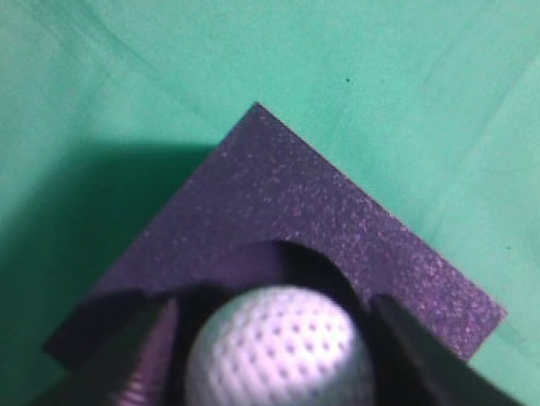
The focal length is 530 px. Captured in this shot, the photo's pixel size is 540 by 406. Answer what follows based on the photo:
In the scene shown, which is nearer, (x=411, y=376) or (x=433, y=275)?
(x=411, y=376)

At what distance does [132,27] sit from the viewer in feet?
0.73

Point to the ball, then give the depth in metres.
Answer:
[280,373], 0.100 metres

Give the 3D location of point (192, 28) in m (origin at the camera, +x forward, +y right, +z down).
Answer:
(0.222, -0.033, -0.074)

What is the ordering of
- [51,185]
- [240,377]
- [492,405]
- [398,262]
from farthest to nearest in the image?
1. [51,185]
2. [398,262]
3. [240,377]
4. [492,405]

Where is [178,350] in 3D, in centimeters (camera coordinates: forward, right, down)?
(11.3, -1.9, 3.1)

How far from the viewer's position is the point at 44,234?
213 millimetres

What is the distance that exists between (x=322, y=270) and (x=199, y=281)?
0.094ft

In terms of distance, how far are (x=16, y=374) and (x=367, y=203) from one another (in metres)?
0.16

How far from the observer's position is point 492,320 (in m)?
0.13

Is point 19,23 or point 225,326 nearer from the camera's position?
point 225,326

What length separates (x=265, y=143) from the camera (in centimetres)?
12.6

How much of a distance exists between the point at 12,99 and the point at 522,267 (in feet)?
0.74

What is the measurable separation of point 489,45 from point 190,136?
0.453 ft

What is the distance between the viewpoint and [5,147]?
0.22 meters

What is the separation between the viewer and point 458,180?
0.750 ft

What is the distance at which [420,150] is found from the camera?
0.23m

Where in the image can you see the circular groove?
(299, 261)

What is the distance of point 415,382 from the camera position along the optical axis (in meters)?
0.09
